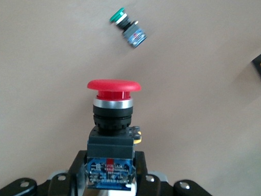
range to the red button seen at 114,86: 5.4 inches
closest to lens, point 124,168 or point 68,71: point 124,168
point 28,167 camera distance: 19.2 inches
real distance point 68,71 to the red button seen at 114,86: 12.8 inches
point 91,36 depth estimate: 16.4 inches
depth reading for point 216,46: 18.0 inches
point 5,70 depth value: 16.4 inches
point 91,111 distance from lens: 18.3 inches
